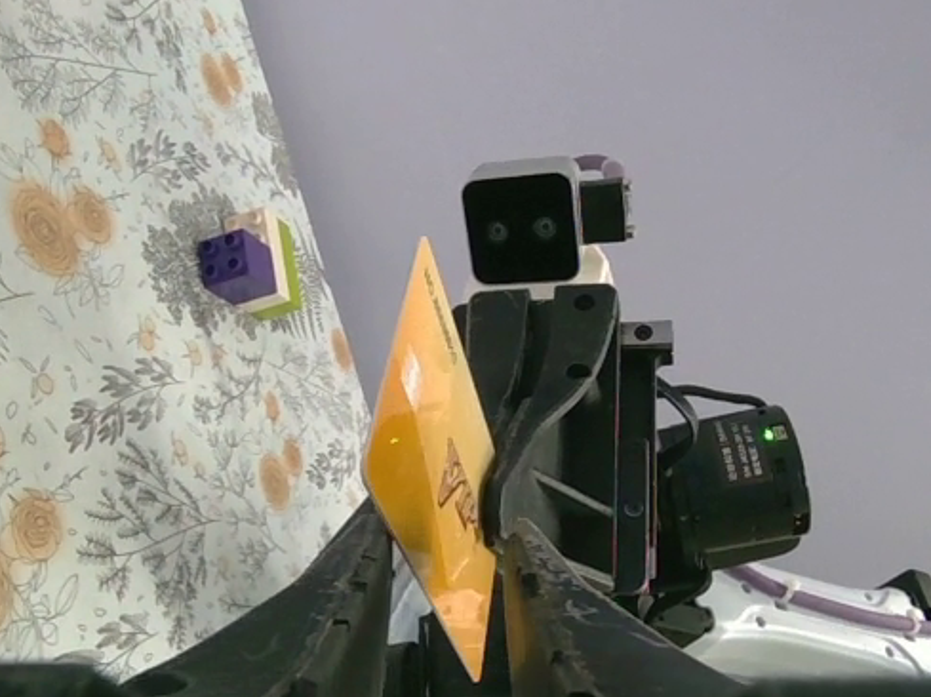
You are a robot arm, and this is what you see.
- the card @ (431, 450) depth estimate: 5.8 in
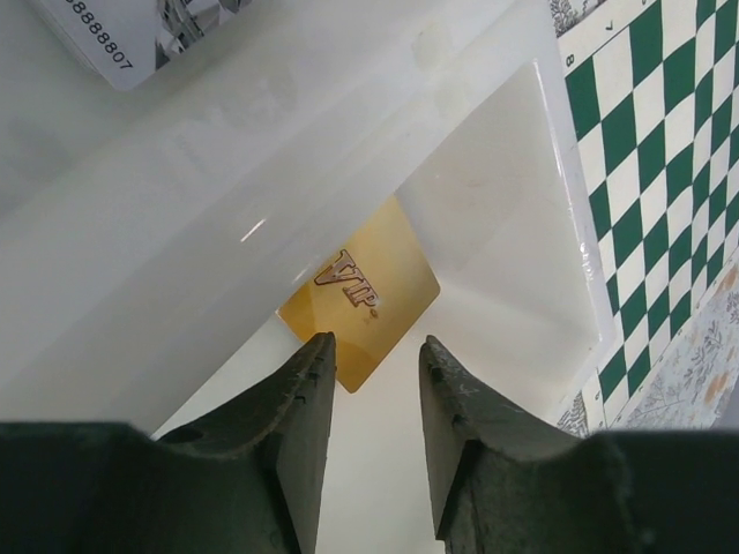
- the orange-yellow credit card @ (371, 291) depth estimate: 7.1 in
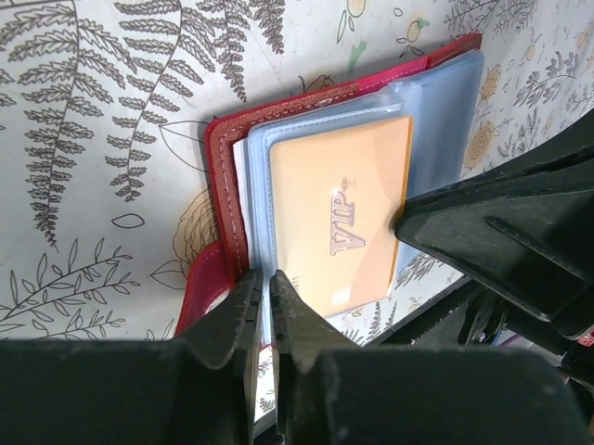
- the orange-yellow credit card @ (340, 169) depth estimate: 5.5 in
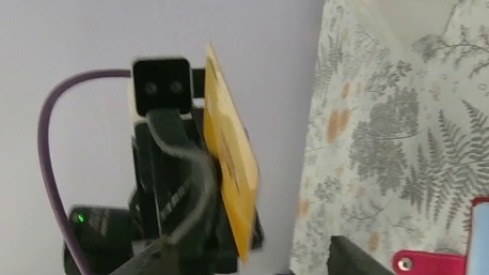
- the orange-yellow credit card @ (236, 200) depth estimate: 7.3 in
